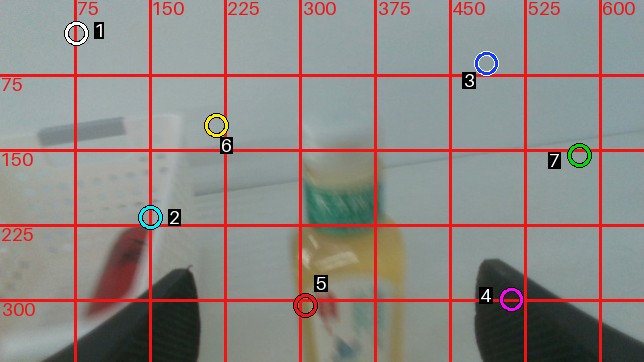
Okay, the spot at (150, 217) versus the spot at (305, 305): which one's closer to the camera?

spot at (305, 305)

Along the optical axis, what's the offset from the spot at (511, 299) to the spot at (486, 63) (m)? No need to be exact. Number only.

0.43

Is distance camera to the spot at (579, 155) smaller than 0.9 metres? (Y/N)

Y

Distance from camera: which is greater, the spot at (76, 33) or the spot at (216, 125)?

spot at (216, 125)

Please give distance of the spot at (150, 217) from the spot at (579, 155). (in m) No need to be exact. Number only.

0.51

